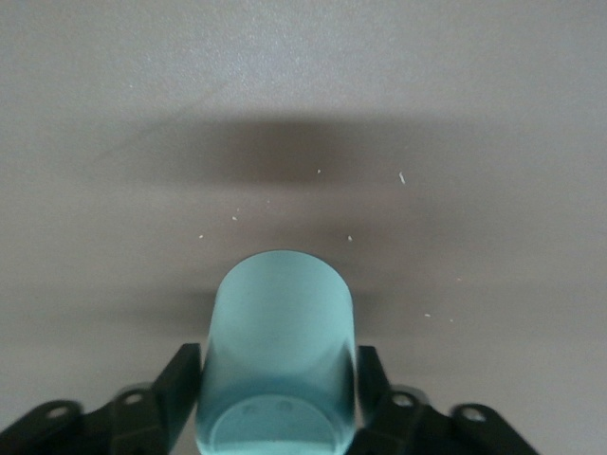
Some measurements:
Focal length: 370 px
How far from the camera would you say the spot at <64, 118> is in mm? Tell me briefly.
Somewhere near 167 mm.
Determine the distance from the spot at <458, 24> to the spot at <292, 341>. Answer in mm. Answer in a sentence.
The distance is about 149 mm.
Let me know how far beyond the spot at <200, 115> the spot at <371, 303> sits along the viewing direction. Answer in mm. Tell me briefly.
Approximately 35 mm.
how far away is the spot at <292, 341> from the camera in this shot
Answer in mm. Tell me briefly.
Close to 132 mm.
